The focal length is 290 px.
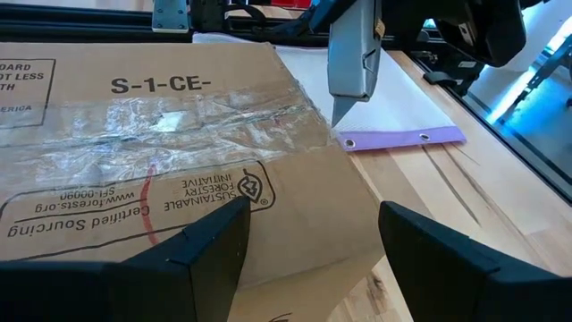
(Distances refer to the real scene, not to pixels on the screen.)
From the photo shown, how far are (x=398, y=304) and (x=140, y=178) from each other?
21.0cm

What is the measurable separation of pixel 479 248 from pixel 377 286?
0.186 metres

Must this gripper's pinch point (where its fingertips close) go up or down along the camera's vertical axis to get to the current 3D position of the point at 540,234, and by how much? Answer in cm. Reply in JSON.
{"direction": "down", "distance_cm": 5.6}

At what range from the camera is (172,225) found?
105mm

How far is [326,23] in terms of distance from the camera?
18.5 cm

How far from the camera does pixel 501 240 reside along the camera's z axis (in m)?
0.288

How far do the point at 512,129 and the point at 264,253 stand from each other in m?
2.591

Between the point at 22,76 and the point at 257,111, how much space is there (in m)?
0.118

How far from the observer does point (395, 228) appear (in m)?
0.092

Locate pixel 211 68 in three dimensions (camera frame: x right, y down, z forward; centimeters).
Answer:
(-4.8, -6.0, 18.1)

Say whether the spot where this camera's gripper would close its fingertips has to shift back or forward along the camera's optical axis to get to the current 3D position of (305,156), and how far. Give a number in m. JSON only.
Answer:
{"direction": "forward", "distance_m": 0.027}

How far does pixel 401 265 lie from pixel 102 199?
10.7cm

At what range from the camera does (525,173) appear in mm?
369

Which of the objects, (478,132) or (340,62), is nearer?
(340,62)

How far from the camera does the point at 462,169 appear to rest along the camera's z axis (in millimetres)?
354

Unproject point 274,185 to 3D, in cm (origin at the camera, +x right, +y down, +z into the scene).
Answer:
(-0.6, 0.9, 12.2)

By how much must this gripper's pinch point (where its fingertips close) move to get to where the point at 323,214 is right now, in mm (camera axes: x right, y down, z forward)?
(4, 1, 7)

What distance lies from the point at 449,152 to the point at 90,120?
0.383 meters

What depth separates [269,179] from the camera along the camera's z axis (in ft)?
0.407

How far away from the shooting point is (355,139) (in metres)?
0.352

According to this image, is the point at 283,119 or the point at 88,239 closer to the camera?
the point at 88,239

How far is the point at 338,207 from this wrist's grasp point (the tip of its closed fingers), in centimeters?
1.4

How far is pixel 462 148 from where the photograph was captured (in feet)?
1.256

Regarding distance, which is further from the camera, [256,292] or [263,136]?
[263,136]

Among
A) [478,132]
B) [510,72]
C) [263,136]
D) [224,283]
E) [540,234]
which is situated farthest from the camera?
[510,72]

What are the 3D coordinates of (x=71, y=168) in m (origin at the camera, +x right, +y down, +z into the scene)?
(-0.086, 0.002, 0.114)

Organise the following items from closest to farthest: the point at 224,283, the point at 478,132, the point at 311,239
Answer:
the point at 224,283 → the point at 311,239 → the point at 478,132
